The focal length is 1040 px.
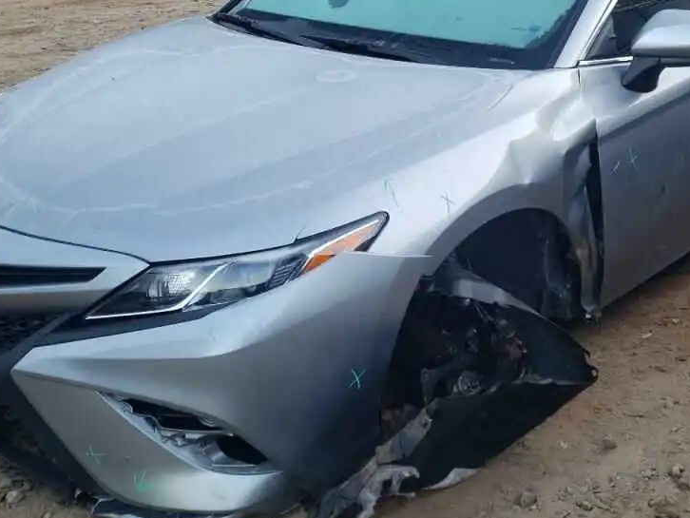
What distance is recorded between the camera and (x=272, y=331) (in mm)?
2355

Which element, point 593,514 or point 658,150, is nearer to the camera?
point 593,514

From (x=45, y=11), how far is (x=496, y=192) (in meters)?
13.4

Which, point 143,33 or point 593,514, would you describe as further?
point 143,33

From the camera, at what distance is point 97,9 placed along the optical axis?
1475 cm

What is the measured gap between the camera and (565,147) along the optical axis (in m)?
2.97

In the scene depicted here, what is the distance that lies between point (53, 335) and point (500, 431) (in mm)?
1179

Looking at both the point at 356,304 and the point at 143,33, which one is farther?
the point at 143,33

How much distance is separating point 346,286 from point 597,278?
111cm

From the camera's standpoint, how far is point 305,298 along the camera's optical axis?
238 cm

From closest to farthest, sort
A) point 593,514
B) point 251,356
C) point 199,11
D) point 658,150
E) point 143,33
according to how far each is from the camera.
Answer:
point 251,356, point 593,514, point 658,150, point 143,33, point 199,11

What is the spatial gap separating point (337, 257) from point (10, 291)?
768mm

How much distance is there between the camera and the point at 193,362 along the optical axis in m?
2.34

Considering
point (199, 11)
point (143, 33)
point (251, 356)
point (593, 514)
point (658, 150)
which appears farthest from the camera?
point (199, 11)

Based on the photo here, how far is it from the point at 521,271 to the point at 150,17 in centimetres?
1122

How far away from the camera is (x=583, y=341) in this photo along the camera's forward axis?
365cm

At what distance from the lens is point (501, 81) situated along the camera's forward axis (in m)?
2.98

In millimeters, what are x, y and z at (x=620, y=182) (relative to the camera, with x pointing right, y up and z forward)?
(856, 236, 3179)

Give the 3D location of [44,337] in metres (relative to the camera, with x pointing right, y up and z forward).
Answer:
(-0.69, -0.18, 2.45)

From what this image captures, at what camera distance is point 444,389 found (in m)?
2.85

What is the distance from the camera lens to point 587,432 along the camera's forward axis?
313 cm

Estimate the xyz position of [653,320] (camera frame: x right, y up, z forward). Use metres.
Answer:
(1.14, -0.23, 3.78)

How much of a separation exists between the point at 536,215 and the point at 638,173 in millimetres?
491
